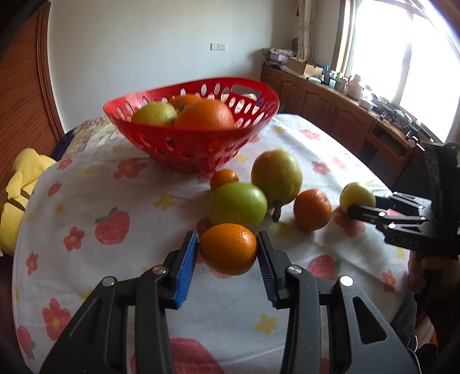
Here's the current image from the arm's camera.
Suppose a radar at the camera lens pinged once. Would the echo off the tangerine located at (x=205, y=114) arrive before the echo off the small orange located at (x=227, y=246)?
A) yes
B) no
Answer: B
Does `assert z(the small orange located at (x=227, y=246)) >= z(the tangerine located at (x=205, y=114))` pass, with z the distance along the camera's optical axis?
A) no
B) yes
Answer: A
